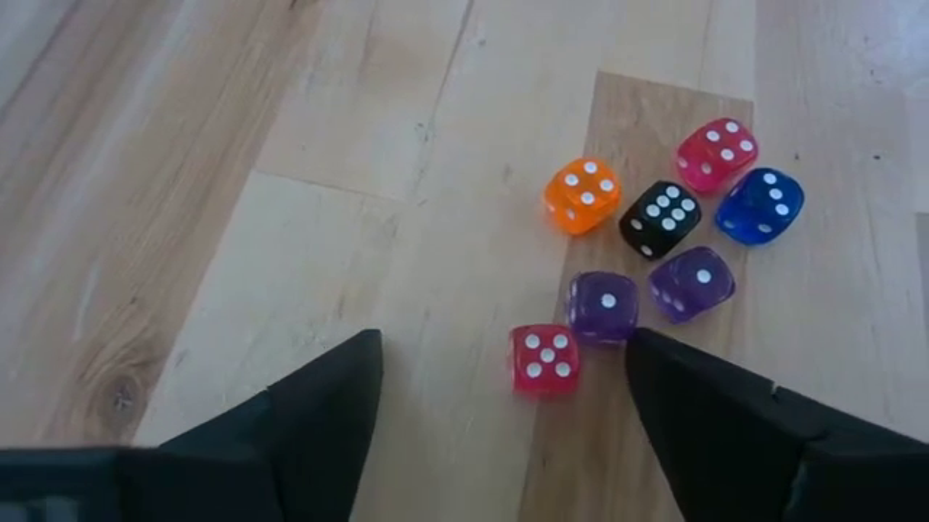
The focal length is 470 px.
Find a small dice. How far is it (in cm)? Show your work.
Location: (762, 203)
Endpoints: (737, 184), (783, 230)
Size in the image = sqrt((783 - 737)**2 + (230 - 184)**2) = 65 px
Actual size ~ 1.5 cm
Distance from the camera = focal length * actual size / size in the image = 470 * 1.5 / 65 = 10.8 cm
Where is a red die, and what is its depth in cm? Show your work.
Location: (717, 152)
Endpoints: (695, 132), (735, 176)
Size in the image = sqrt((735 - 695)**2 + (176 - 132)**2) = 59 px
Actual size ~ 1.5 cm
Distance from the camera = focal length * actual size / size in the image = 470 * 1.5 / 59 = 11.9 cm
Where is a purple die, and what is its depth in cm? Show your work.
Location: (691, 282)
Endpoints: (657, 301), (725, 265)
Size in the image = sqrt((725 - 657)**2 + (301 - 265)**2) = 77 px
Actual size ~ 1.7 cm
Distance from the camera = focal length * actual size / size in the image = 470 * 1.7 / 77 = 10.4 cm
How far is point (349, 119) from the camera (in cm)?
13.2
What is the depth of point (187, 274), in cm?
11.6
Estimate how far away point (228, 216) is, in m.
0.121
